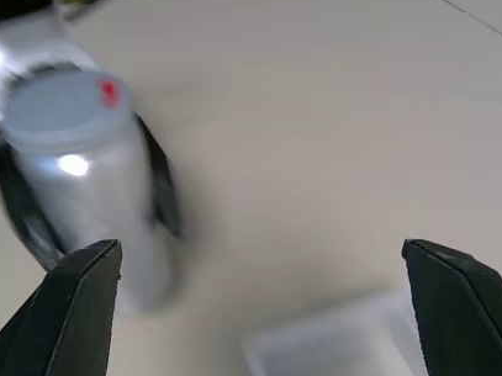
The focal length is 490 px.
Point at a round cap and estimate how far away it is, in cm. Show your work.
Pixel: (61, 111)
Endpoints: (4, 112), (131, 112)
Size in pixels = 131 - 4 = 127 px
Actual size: about 4.9 cm
Depth = focal length * actual size / size in pixels = 490 * 4.9 / 127 = 18.9 cm
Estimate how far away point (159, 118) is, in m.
0.460
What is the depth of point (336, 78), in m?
0.487
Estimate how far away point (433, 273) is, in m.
0.107
